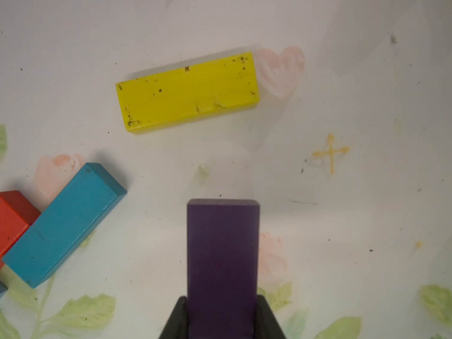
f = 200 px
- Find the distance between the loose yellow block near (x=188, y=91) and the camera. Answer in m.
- Somewhere near 0.128m.
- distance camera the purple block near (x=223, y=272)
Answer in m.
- Looks like 0.082m.
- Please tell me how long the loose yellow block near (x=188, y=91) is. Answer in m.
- I make the loose yellow block near (x=188, y=91) about 0.088m.
